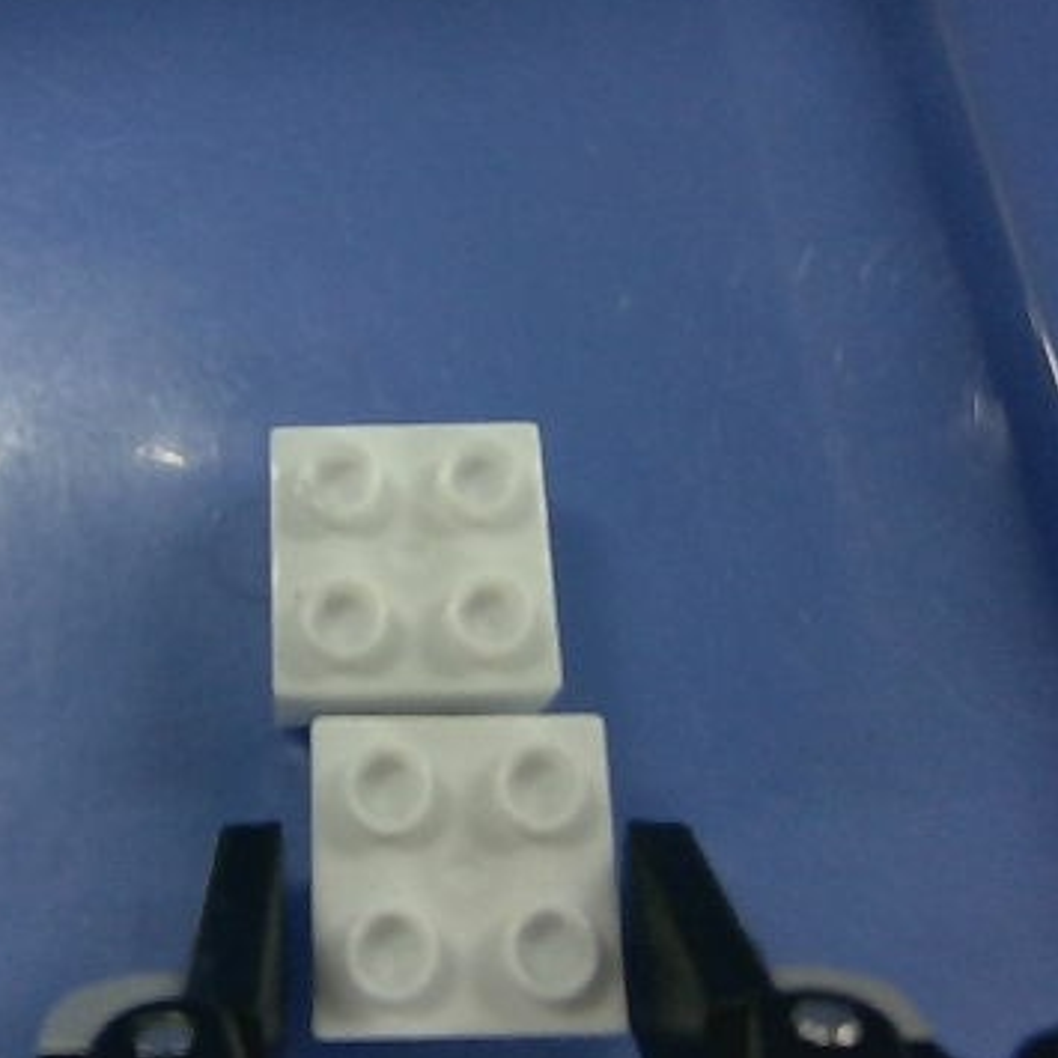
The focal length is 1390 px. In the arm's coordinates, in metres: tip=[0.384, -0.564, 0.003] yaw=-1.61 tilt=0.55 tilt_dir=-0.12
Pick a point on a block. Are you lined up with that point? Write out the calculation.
Block: at (460, 827)
Going straight down, the gripper lands at: (453, 907)
Error right in the image ≈ -0.001 m
Error up in the image ≈ 0.006 m
Image right, in the arm's axes = (cos(yaw), sin(yaw)) = (cos(-1.61), sin(-1.61)) = (-0.039, -0.999)
Image up, in the arm's axes = (-sin(yaw), cos(yaw)) = (0.999, -0.039)
Move = error right · image right + error up · image up = -0.001 · (-0.039, -0.999) + 0.006 · (0.999, -0.039) = (0.006, 0.001) m
New position = tip + move = (0.384, -0.564) + (0.006, 0.001) = (0.390, -0.563) m
Length of the move = √(0.006² + 0.001²) = 0.006 m
Lined up (within 0.02 m)? 0.006 < 0.02, so yes
